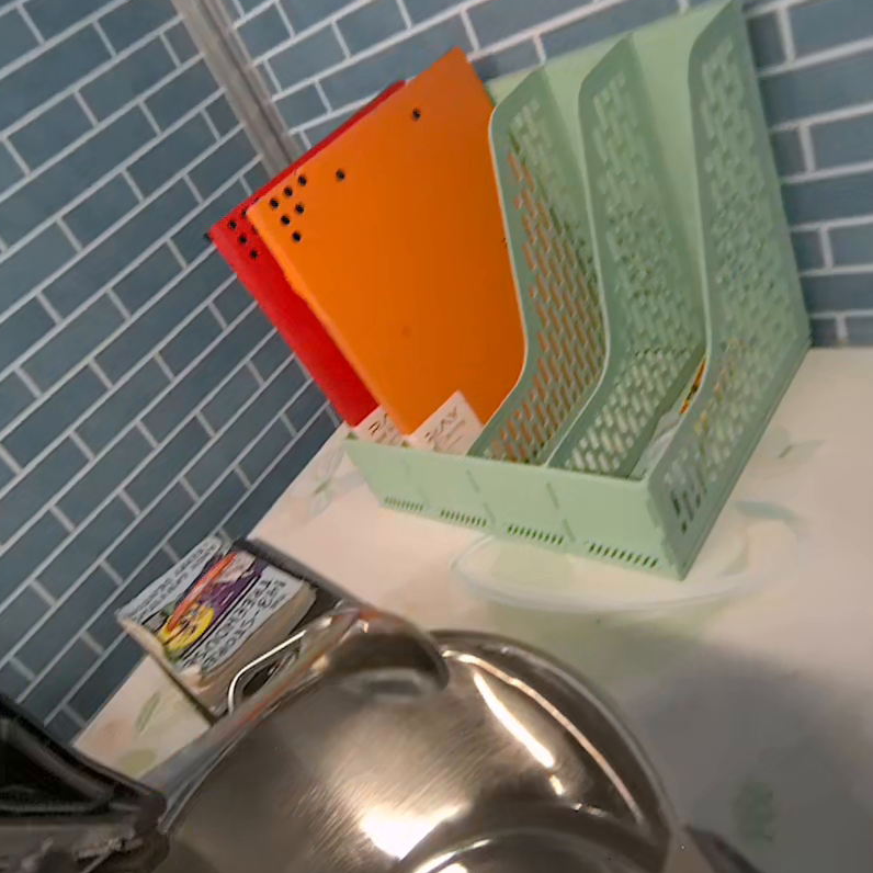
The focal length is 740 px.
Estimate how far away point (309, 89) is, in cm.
83.8
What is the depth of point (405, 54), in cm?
72.5
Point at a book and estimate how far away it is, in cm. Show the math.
Pixel: (222, 607)
Opposite edges: (165, 668), (259, 556)
Apparent span = √((259 - 165)² + (668 - 556)²) = 146 px
Physical span ≈ 13.4 cm
Distance from the camera = focal length × physical span / apparent span = 740 × 13.4 / 146 = 67.9 cm
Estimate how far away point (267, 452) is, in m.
0.946
